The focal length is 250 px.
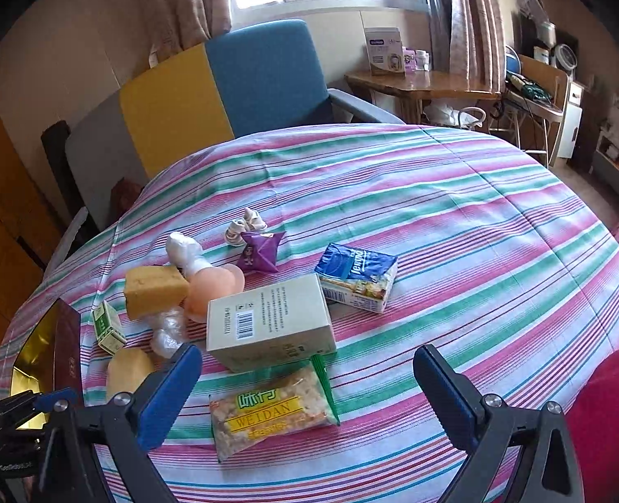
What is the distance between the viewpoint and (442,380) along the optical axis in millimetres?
76

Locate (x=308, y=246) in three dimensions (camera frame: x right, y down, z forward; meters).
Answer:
(-0.001, -0.006, 0.301)

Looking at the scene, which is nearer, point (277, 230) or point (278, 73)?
point (277, 230)

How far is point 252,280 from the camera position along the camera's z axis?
28.3 centimetres

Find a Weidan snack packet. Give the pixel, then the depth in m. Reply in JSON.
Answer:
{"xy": [272, 411], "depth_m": 0.158}

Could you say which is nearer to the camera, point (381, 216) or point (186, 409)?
point (186, 409)

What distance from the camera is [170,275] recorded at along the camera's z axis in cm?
24.3

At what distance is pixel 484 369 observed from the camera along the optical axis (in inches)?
6.33

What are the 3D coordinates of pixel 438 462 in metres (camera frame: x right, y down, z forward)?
(0.098, 0.153, 0.120)

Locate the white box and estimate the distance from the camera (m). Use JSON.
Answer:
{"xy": [270, 322], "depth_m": 0.184}

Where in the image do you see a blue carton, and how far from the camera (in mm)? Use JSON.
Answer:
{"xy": [356, 277], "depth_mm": 227}

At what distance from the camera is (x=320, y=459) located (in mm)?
144

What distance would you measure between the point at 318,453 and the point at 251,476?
59mm

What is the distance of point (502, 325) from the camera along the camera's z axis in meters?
0.182

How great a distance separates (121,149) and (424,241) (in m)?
1.069

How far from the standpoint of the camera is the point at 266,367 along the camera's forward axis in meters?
0.205

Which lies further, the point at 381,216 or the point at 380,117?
the point at 380,117

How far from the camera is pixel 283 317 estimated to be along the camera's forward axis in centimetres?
18.4

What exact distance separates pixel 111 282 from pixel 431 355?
0.459 m

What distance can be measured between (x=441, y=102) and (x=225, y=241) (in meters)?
0.952
